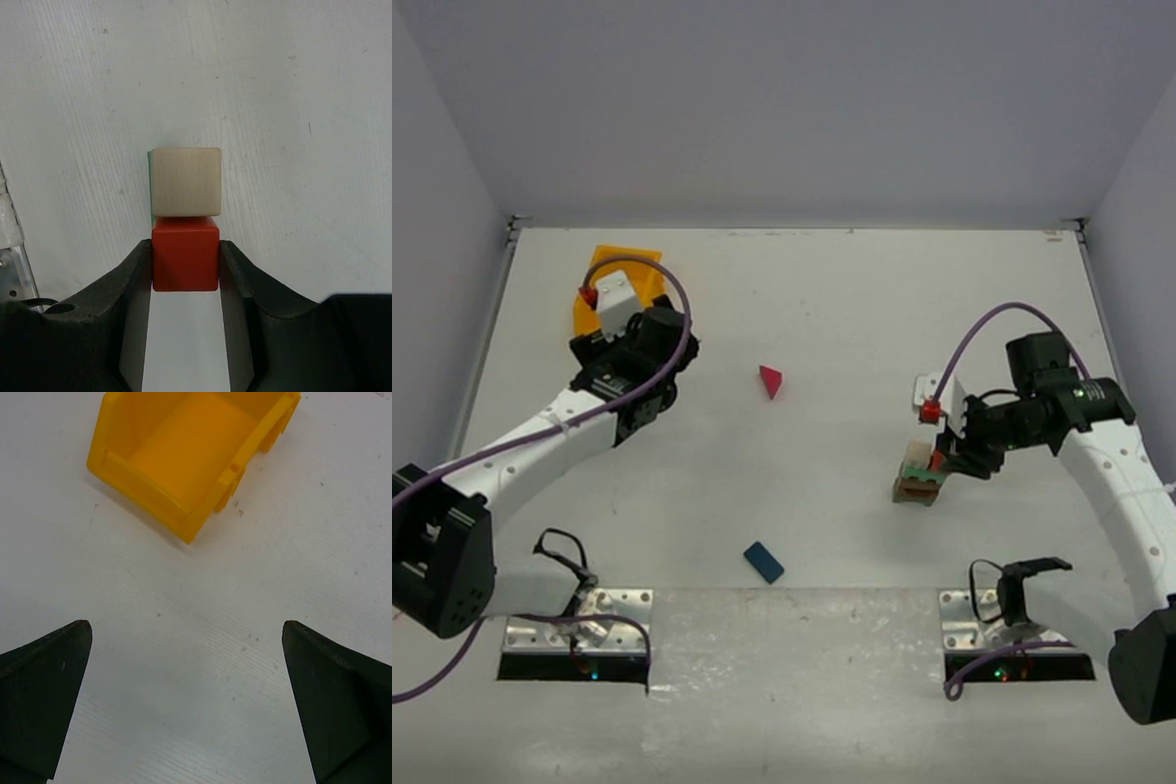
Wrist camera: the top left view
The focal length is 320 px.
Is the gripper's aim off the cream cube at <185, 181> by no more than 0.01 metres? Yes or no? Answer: no
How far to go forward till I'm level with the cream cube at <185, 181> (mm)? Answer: 14 millimetres
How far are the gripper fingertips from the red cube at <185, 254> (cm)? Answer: 1.8 centimetres
